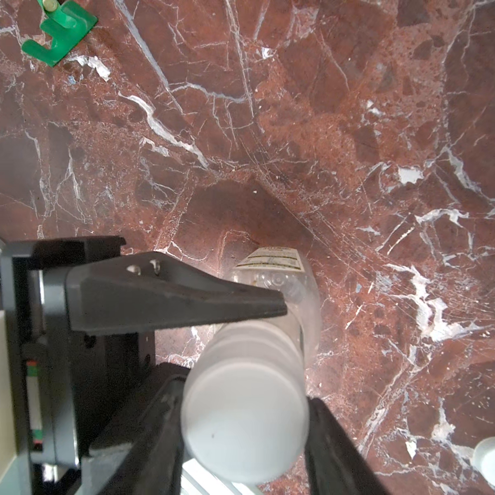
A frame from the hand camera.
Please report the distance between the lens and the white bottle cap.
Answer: approximately 8.3 cm
